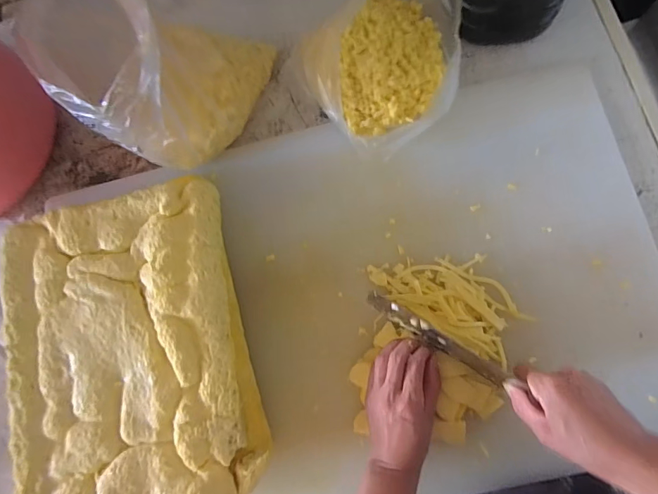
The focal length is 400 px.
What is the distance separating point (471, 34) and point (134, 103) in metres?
0.438

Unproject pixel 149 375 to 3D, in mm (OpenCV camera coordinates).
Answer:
(-188, 133, 443)

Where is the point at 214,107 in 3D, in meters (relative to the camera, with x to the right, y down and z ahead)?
(-0.144, -0.178, 0.508)

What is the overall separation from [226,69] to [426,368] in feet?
1.455

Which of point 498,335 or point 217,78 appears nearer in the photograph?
point 498,335

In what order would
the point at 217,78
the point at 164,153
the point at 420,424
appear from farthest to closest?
1. the point at 217,78
2. the point at 164,153
3. the point at 420,424

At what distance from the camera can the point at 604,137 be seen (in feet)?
1.567

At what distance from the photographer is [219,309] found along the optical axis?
442 millimetres

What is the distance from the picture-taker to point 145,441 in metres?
0.437

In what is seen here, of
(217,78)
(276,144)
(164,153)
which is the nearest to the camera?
(164,153)

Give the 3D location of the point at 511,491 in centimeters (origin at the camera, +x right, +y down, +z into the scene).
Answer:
(19.4, 25.8, 42.8)

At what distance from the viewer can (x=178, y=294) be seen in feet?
1.451

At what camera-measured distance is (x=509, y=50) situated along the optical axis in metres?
0.534

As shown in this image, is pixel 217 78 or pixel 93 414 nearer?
pixel 93 414

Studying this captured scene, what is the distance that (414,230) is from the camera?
0.493 meters

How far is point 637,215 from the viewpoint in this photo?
0.460 metres

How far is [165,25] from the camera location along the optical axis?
570 millimetres

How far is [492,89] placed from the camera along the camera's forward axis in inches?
20.55

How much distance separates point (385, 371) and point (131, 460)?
275mm

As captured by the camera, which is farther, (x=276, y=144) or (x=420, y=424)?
(x=276, y=144)

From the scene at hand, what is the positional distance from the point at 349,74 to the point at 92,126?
0.934ft

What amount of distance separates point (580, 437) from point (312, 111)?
1.580 ft

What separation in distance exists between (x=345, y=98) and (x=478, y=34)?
213mm
